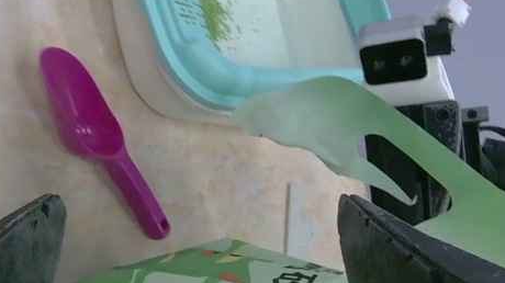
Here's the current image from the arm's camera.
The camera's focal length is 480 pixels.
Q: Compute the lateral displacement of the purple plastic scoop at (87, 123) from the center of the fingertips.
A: Left: 11.6 centimeters
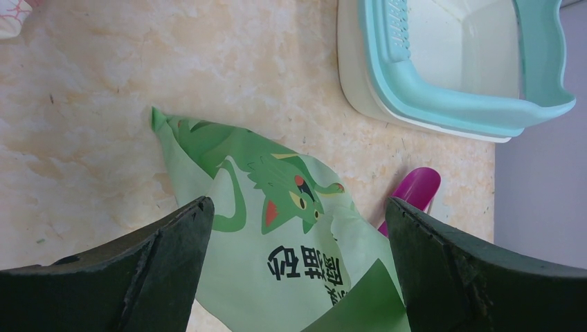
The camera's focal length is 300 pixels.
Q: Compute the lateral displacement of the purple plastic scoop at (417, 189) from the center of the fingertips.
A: Right: 20.5 centimeters
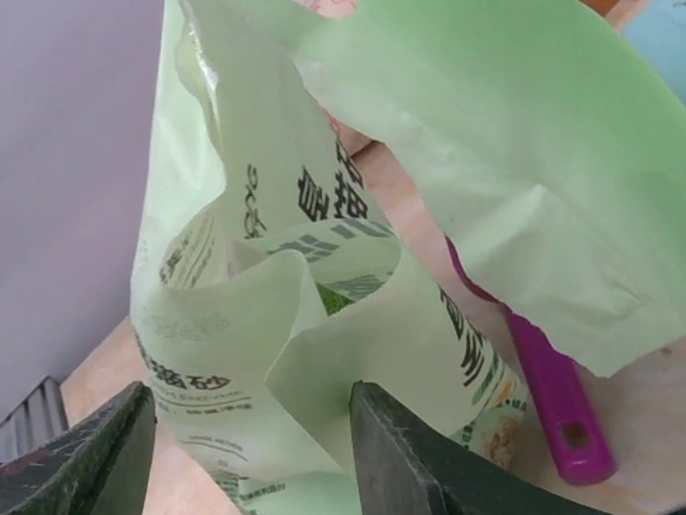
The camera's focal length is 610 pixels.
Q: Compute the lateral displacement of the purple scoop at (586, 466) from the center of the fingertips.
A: Right: 13.7 centimeters
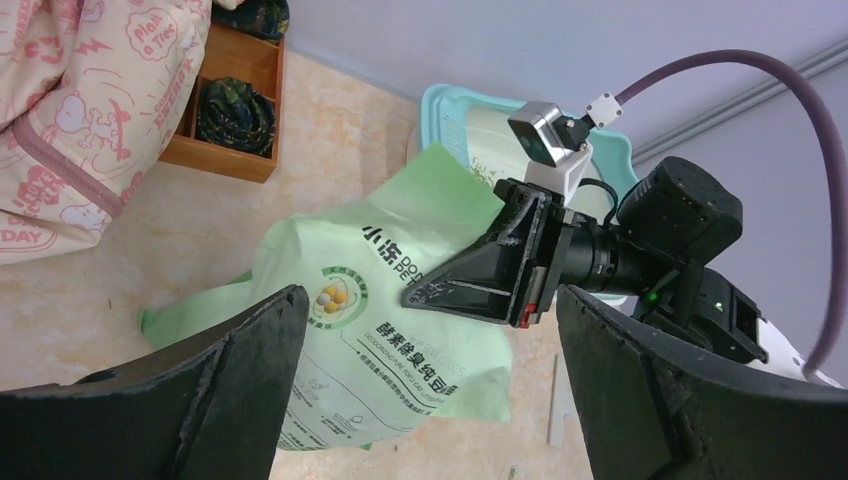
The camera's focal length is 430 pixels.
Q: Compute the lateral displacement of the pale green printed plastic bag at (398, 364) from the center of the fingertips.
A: Left: 2.4 centimeters
